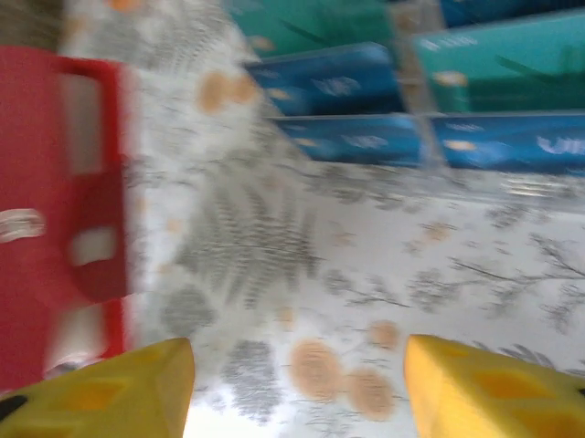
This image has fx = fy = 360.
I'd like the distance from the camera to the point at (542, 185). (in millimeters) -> 174
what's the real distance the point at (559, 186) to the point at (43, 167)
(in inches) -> 8.3
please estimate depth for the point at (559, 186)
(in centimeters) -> 17.0
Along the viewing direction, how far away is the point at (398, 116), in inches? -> 6.5
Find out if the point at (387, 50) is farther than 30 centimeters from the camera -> No.
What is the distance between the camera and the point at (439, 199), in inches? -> 8.0
